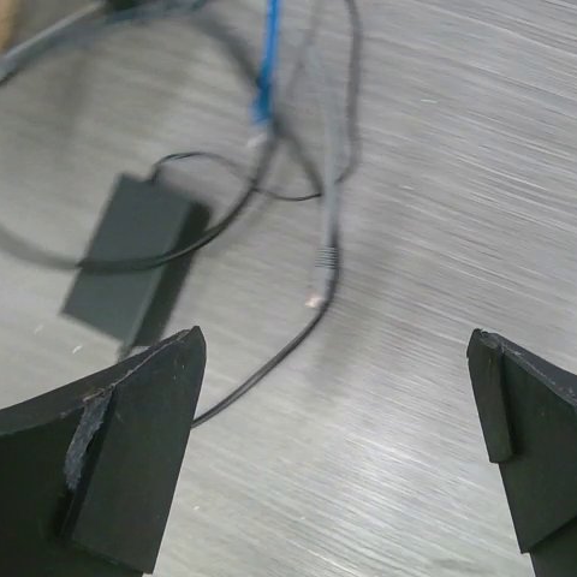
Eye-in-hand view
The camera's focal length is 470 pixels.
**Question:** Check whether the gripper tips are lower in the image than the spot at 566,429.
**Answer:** No

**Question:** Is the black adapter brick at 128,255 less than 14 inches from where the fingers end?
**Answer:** Yes

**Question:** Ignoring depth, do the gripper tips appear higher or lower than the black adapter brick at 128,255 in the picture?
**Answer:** Lower

